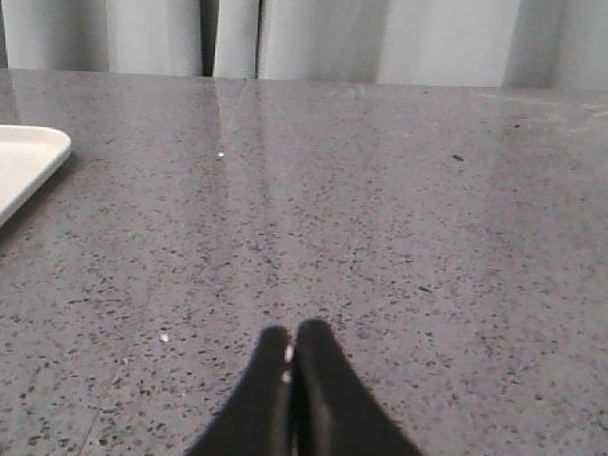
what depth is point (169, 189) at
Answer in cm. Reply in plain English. The estimated depth of point (169, 189) from the camera is 38.8 cm.
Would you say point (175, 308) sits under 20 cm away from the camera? No.
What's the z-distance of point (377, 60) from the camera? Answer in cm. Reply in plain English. Point (377, 60) is at a depth of 64.8 cm.
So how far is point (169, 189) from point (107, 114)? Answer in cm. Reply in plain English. Between point (169, 189) and point (107, 114), the distance is 15.5 cm.
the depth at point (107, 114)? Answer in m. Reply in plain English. Seen from the camera, point (107, 114) lies at a depth of 0.507 m.
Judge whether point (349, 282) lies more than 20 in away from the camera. No.
